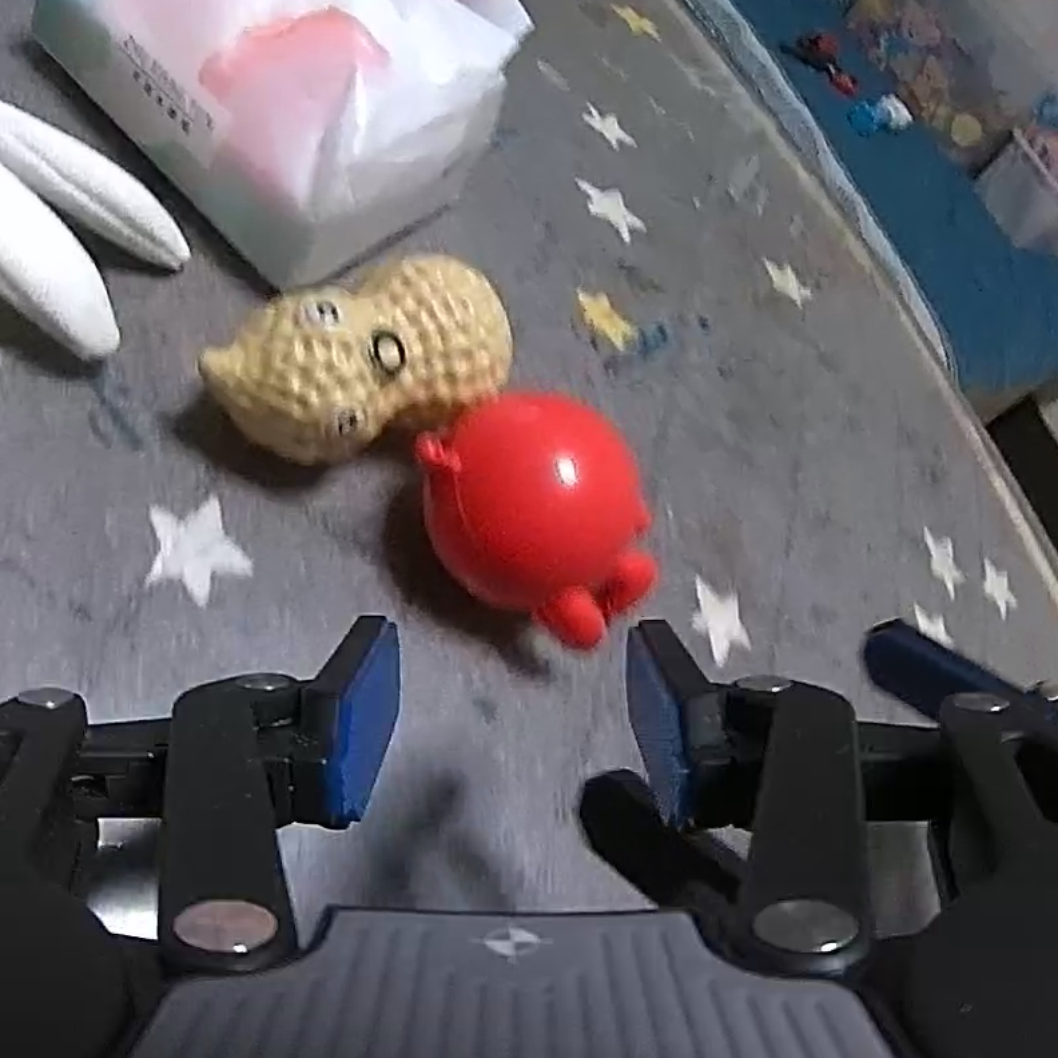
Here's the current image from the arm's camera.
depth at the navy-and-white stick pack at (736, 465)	No navy-and-white stick pack in this image.
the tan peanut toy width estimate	1.3 inches.
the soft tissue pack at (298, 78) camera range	8.9 inches.
